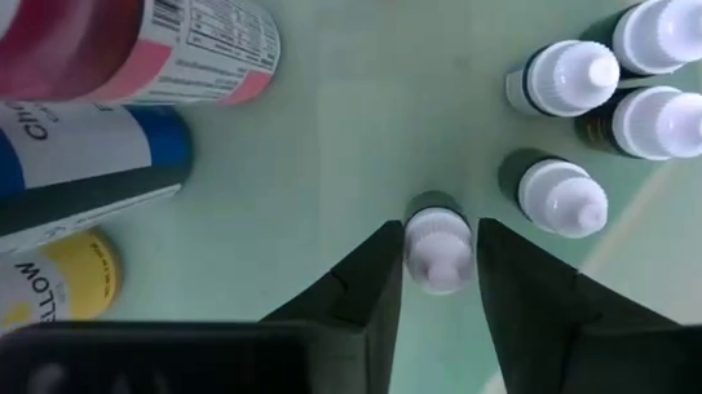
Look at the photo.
Would you say the barcode label at <167, 8> is less than 17 centimeters from the gripper's fingertips? Answer in JSON.
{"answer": true}
End effector frame, image vertical: up or down toward the small white-capped bottle at <566, 78>? Answer in JSON.
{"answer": "up"}
Relative to where the hand is now, is the small white-capped bottle at <566, 78> left or right? Answer in JSON.
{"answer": "right"}
